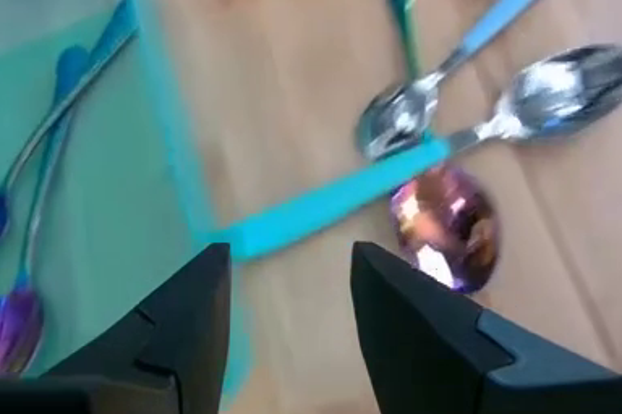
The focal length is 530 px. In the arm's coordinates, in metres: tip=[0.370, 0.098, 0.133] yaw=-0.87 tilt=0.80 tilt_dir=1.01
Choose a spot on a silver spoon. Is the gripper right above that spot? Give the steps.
Silver spoon: pixel (570, 88)
Where the gripper would land: (372, 339)
Offset right in the image ≈ 0.093 m
Offset up in the image ≈ 0.097 m
Image right, in the arm's axes = (cos(yaw), sin(yaw)) = (cos(-0.87), sin(-0.87)) = (0.645, -0.764)
Image up, in the arm's axes = (-sin(yaw), cos(yaw)) = (0.764, 0.645)
Move = offset right * image right + offset up * image up = 0.093 * (0.645, -0.764) + 0.097 * (0.764, 0.645) = (0.134, -0.008) m
Goal = tip + move = (0.370, 0.098) + (0.134, -0.008) = (0.504, 0.090) m
Distance to move = sqrt(0.134^2 + (-0.008)^2) = 0.134 m
Lined up (within 0.02 m)? 0.134 >= 0.02, so no
